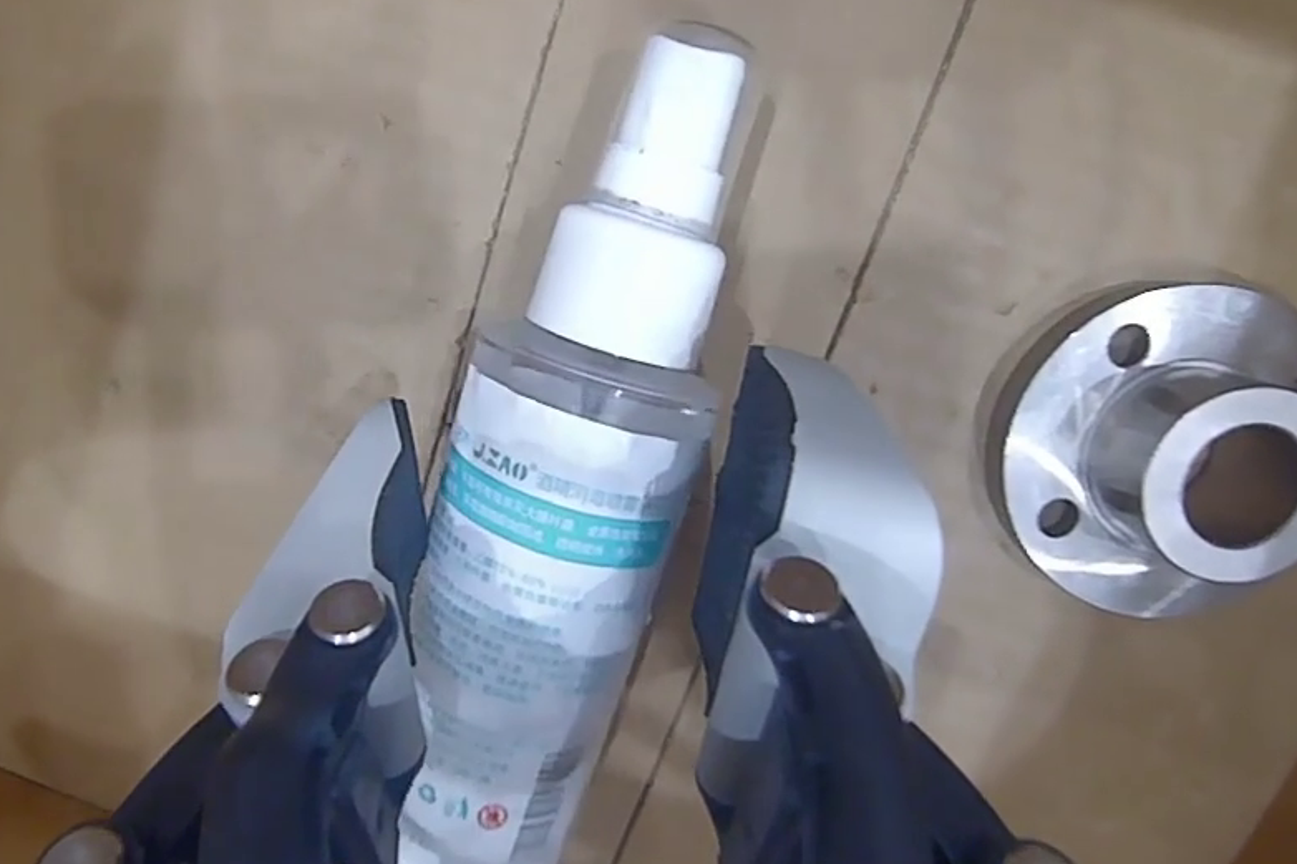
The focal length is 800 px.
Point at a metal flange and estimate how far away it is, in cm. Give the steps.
Location: (1065, 400)
Opposite edges: (1101, 293), (1238, 593)
Apparent span = √((1238 - 1101)² + (593 - 293)²) = 330 px
Actual span ≈ 5.0 cm
Depth = focal length × actual span / apparent span = 800 × 5.0 / 330 = 12.1 cm
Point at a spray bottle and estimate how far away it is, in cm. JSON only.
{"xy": [626, 269], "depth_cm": 10.7}
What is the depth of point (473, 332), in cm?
14.4
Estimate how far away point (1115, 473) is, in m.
0.12
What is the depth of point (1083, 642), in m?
0.14
